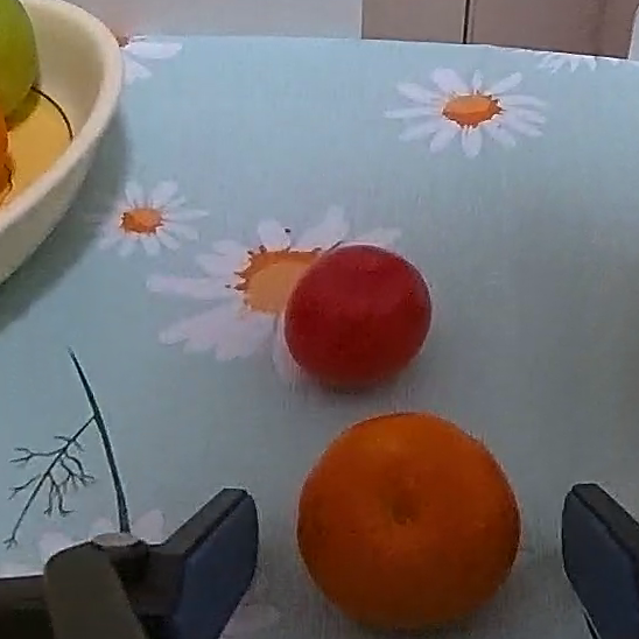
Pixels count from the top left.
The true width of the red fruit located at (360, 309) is 0.030 m.
